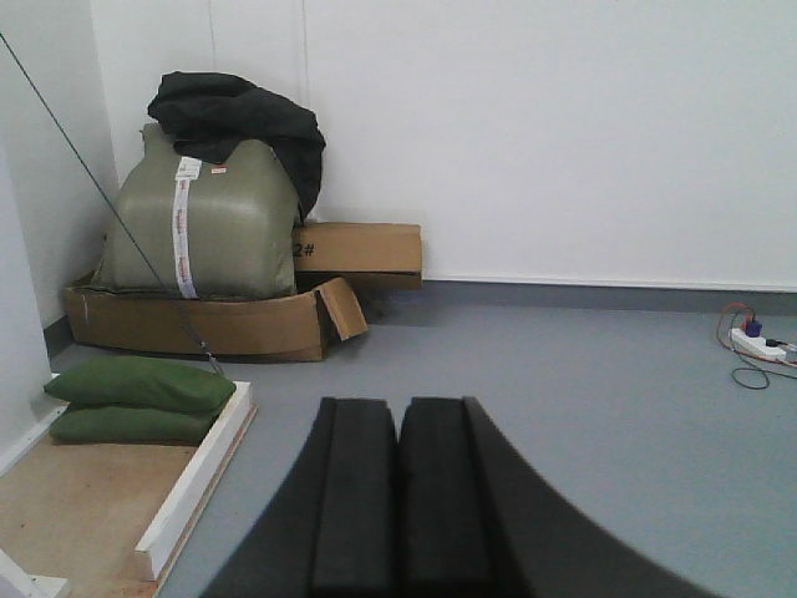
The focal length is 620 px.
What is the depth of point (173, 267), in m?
1.89
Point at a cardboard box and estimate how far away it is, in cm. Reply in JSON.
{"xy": [289, 329], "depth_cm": 196.1}
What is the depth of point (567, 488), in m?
1.45
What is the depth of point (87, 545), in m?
1.27
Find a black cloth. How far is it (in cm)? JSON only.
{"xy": [212, 111], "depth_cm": 201.0}
